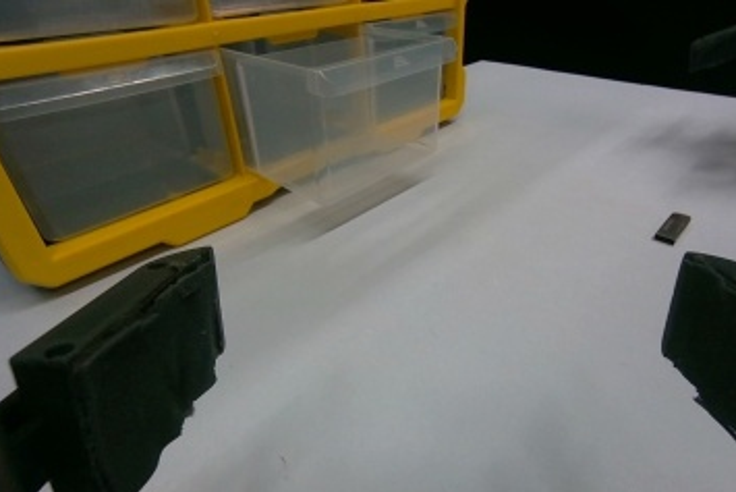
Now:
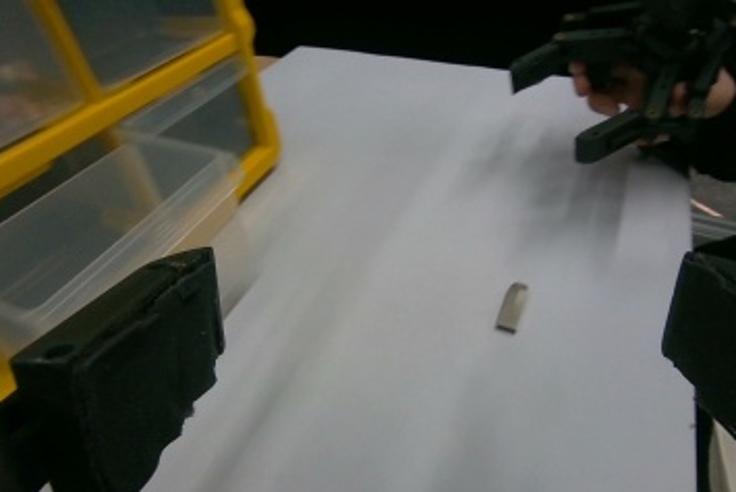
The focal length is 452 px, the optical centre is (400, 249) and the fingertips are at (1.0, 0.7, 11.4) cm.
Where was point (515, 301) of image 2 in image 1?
[676, 223]
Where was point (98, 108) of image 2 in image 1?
[355, 6]
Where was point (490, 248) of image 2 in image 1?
[651, 190]
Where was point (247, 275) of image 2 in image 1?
[423, 173]
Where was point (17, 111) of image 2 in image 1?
out of view
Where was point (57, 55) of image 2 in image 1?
out of view
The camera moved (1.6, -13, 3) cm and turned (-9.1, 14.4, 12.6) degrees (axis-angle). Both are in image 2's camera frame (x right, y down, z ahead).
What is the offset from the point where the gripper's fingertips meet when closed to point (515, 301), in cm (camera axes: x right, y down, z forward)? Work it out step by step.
Match in image 1: (676, 223)
Lens distortion: small
Without the rotation = (676, 223) rotated by (9.1, -14.4, -12.6) degrees = (526, 113)
Parallax in y = 113 - 301 = -188 px
Pixels from centre = 113 - 249 = -136 px
Depth = (focal length * move down - pixels from centre * move ahead) / parallax = (452 * (-13) - (-136) * 3) / (-188) = (-5876 - (-408)) / (-188) = -5468 / (-188) = 29.1 cm
Right of the camera = (x - centre x) * depth / focal length = (515 - 400) * 29.1 / 452 = 7.4 cm
Down from the camera = (y - centre y) * depth / focal length = (301 - 249) * 29.1 / 452 = 3.3 cm
From the fingertips = (right, down, depth) - fingertips = (7.4, 3.3, 29.1) - (1.0, 0.7, 11.4) = (6.4, 2.6, 17.7) cm
Would the fingertips close on that exact spot? no
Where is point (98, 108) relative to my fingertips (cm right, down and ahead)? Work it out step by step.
Match in image 1: (355, 6)
Lens distortion: small
Without the rotation = (355, 6) rotated by (9.1, -14.4, -12.6) degrees = (150, -88)
Parallax in y = -88 - 108 = -196 px
Pixels from centre = -88 - 249 = -337 px
Depth = (focal length * move down - pixels from centre * move ahead) / parallax = (452 * (-13) - (-337) * 3) / (-196) = (-5876 - (-1011)) / (-196) = -4865 / (-196) = 24.8 cm
Right of the camera ≈ -16.8 cm
Down from the camera ≈ -7.8 cm
From the fingertips = (right, down, depth) - fingertips = (-16.8, -7.8, 24.8) - (1.0, 0.7, 11.4) = (-17.8, -8.5, 13.4) cm
Would the fingertips close on that exact spot? no
